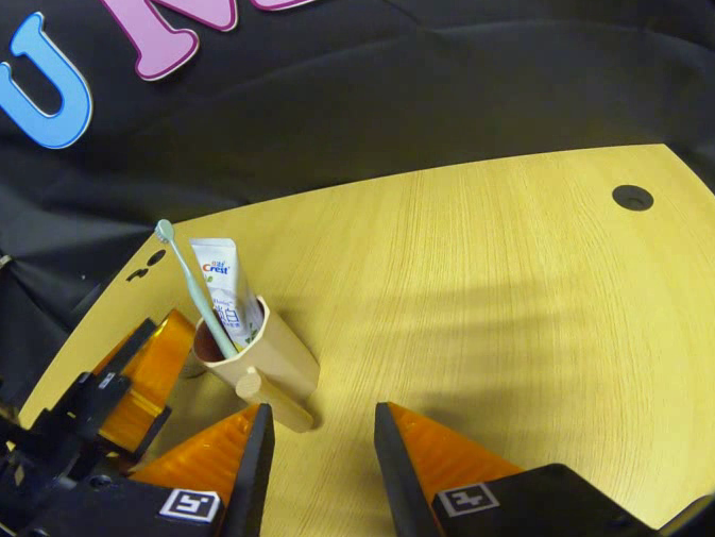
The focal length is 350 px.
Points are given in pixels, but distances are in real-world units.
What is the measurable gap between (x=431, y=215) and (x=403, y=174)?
0.14 m

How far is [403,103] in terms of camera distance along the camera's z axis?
394 millimetres

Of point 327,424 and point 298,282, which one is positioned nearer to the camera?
point 327,424

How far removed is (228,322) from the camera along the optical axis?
243 millimetres

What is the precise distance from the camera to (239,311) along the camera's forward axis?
0.24m

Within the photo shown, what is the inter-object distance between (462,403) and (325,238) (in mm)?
314

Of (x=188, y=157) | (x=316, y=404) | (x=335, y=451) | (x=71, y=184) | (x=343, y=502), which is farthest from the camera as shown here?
(x=71, y=184)

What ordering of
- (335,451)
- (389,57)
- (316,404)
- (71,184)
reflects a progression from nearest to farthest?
1. (335,451)
2. (316,404)
3. (389,57)
4. (71,184)

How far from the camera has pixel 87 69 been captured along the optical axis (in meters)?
0.32

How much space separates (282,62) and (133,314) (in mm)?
536

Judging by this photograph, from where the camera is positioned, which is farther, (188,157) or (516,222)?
(188,157)

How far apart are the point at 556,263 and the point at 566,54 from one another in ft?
0.95

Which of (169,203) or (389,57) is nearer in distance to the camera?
(389,57)

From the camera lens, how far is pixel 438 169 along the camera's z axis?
49.7cm

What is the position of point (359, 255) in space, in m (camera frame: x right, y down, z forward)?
(0.003, -0.017, 0.415)

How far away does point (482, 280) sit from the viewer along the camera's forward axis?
0.32m

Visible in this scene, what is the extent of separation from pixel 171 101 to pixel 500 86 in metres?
0.47

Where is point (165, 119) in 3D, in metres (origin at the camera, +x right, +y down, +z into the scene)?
(-0.298, -0.268, 0.431)

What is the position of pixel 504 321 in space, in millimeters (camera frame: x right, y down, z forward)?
(126, 52, 272)

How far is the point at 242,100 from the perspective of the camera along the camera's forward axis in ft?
1.33

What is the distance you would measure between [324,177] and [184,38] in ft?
1.09

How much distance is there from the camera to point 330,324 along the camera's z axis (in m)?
0.35

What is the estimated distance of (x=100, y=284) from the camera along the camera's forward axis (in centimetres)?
83.3
